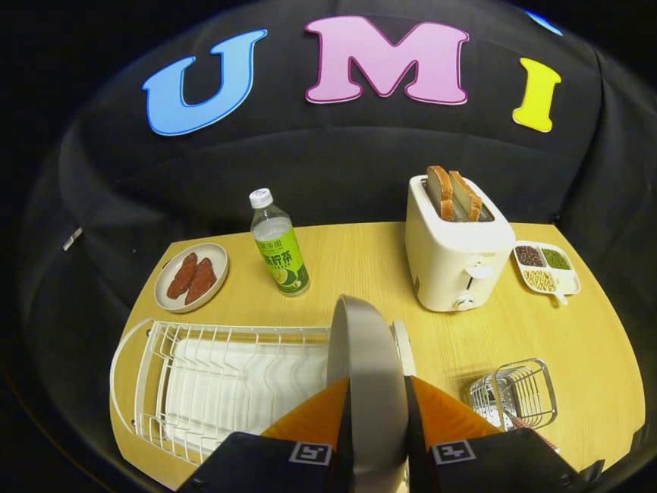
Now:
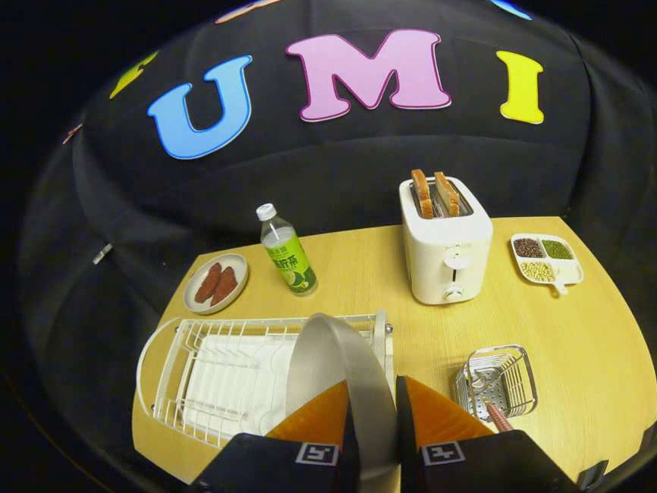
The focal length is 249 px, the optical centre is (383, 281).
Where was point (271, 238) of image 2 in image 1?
[263, 229]
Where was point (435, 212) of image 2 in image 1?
[453, 215]
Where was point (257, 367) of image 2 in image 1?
[246, 378]
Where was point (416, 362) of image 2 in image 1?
[424, 373]
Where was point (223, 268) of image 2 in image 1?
[199, 259]
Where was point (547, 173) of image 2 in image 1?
[545, 180]
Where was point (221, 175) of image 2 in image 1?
[207, 155]
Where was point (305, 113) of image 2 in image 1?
[311, 93]
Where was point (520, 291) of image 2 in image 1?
[523, 300]
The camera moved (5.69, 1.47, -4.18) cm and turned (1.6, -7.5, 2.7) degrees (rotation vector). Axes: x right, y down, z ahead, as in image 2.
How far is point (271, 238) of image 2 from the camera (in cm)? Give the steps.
Same point in image 1: (263, 229)
Lens distortion: too large to triangulate
Depth by eye ~ 35.6 cm
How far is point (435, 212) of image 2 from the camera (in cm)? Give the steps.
Same point in image 1: (453, 215)
Lens distortion: too large to triangulate
Depth by eye ~ 35.9 cm
